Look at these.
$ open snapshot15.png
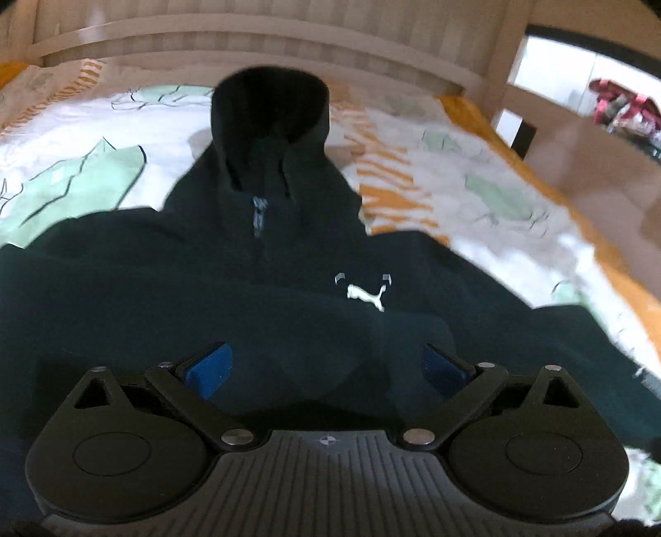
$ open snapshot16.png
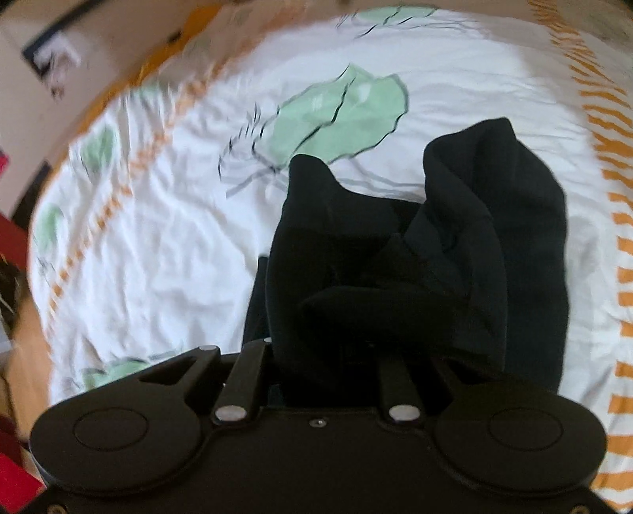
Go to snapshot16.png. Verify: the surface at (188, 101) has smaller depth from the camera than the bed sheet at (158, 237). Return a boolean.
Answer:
False
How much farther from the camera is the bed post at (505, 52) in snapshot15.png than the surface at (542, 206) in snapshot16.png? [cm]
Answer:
54.4 cm
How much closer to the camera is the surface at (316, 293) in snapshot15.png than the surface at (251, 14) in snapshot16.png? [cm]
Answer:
56.0 cm
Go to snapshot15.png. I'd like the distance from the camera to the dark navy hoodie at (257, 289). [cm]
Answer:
Around 19.4 cm
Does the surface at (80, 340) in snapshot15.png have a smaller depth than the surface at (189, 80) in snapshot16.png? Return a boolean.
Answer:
True
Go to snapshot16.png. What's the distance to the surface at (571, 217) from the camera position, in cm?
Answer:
Around 19.3 cm
